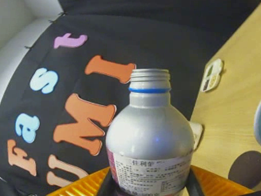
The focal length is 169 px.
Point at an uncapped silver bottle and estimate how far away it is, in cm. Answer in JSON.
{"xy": [148, 138], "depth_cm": 9.8}
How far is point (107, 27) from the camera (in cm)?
94.8
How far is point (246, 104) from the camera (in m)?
0.294
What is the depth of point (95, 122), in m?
0.899
